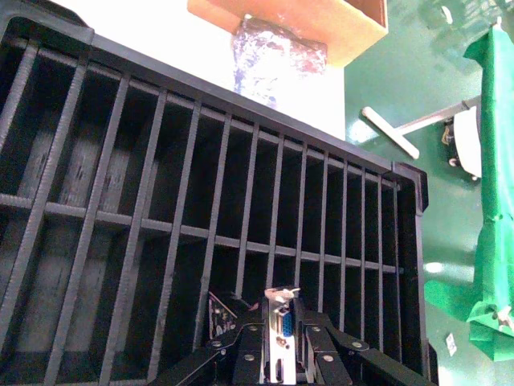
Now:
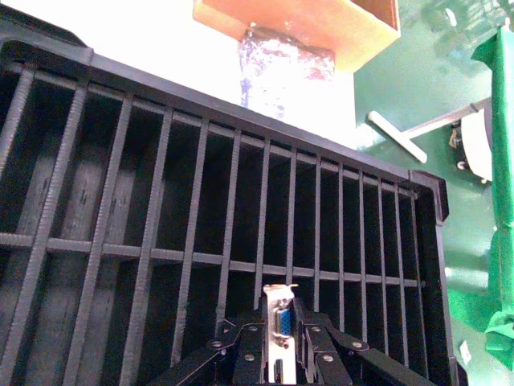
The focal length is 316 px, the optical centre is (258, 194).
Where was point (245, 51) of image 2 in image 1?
[239, 42]
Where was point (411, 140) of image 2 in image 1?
[404, 136]
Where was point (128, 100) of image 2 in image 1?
[125, 80]
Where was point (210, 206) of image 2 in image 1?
[200, 185]
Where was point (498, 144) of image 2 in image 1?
[485, 140]
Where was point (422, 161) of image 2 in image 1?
[414, 157]
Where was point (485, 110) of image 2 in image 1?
[477, 108]
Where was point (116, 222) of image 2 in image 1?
[110, 197]
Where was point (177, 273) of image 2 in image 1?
[166, 243]
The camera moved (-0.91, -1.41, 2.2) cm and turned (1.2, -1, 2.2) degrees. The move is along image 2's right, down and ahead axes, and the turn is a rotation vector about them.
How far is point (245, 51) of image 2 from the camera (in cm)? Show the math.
In image 1: (239, 42)
Lens distortion: small
With the camera's turn undone = (239, 42) rotated by (-1.2, 1, -2.2) degrees = (239, 51)
Shift in x = 239 - 245 = -6 px, too small to triangulate
Estimated depth ~ 49.6 cm
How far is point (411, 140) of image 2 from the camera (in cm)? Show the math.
In image 1: (404, 136)
Lens distortion: small
With the camera's turn undone = (404, 136) rotated by (-1.2, 1, -2.2) degrees = (408, 137)
Shift in x = 408 - 411 = -3 px, too small to triangulate
Estimated depth ~ 197.9 cm
